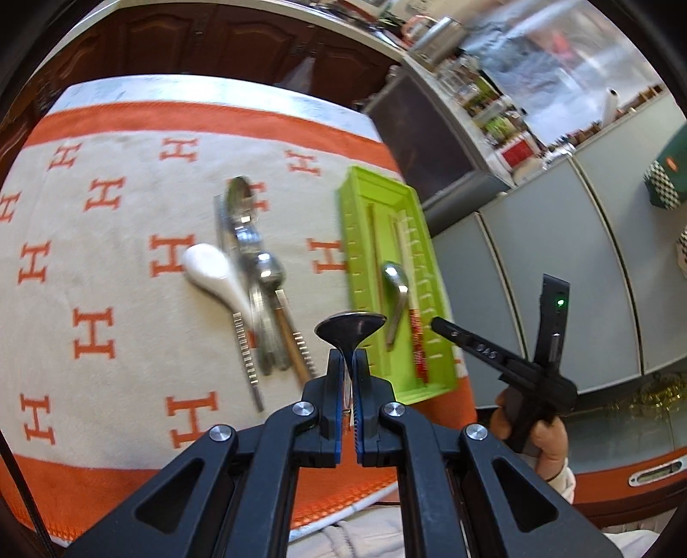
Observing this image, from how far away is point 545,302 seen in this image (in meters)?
0.171

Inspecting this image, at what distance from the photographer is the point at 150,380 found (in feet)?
0.546

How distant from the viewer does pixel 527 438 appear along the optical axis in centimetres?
15.7

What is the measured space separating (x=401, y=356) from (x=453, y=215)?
627 mm

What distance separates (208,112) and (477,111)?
938mm

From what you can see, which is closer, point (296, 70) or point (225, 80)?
point (225, 80)

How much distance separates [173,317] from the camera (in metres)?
0.195

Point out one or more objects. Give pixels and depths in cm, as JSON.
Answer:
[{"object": "white ceramic spoon", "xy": [211, 271], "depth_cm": 21.2}, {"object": "metal spoon", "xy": [350, 329], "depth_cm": 10.4}, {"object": "green tray", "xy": [357, 241], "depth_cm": 30.3}]

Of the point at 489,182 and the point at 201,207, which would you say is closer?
the point at 201,207

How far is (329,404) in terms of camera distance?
0.267ft

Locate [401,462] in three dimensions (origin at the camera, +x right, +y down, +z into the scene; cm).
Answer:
(1.7, 4.8, 6.3)

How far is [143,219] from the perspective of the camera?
0.200 metres

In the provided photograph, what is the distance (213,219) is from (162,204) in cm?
6.2

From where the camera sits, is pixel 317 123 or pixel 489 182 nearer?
pixel 317 123

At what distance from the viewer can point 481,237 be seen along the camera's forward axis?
0.653 meters

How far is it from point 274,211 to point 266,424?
25.8cm

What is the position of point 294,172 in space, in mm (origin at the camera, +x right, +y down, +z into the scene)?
(-63, -159, 324)

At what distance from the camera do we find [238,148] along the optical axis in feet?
0.948
